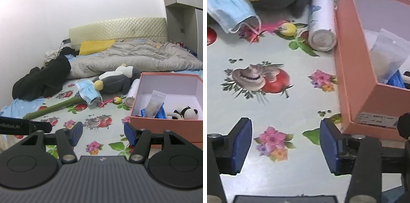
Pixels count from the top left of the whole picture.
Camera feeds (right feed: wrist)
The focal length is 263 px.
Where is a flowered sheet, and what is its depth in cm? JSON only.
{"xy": [217, 96], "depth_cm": 41.4}
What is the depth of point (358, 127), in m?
0.398
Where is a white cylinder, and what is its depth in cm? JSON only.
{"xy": [321, 19], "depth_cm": 55.6}
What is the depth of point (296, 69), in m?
0.504
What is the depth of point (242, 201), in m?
0.060
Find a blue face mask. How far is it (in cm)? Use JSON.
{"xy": [224, 2], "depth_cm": 50.8}
